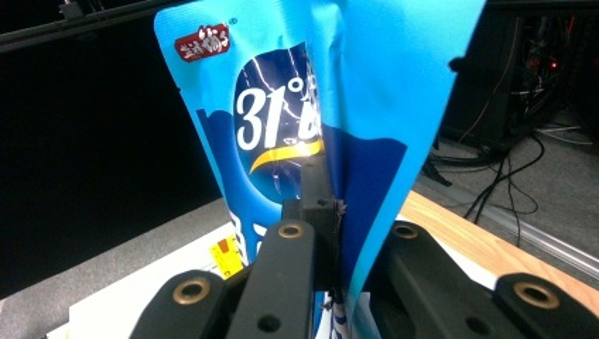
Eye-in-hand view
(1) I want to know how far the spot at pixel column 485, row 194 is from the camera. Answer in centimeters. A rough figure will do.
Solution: The depth is 135 centimeters.
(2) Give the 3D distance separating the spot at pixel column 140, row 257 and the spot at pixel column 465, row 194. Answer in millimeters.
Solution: Roughly 1535 millimeters.
